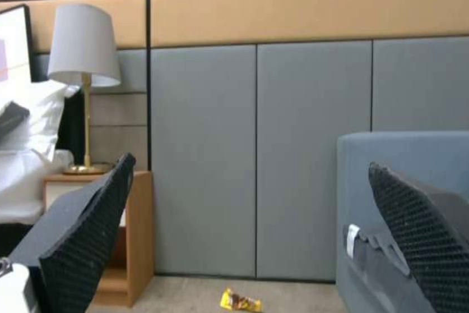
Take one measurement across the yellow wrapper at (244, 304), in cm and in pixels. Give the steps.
Real span: about 17.6 cm
Edges: (222, 296), (261, 311)
Apparent span = sqrt((261 - 222)^2 + (311 - 296)^2) = 42 px
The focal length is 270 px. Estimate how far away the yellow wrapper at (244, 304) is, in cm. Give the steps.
Depth = focal length * real span / apparent span = 270 * 17.6 / 42 = 113.1 cm
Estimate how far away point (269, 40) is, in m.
1.27
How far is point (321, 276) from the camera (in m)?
1.31
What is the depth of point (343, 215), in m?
1.13
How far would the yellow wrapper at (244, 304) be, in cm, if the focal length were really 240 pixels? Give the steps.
Depth = focal length * real span / apparent span = 240 * 17.6 / 42 = 100.6 cm
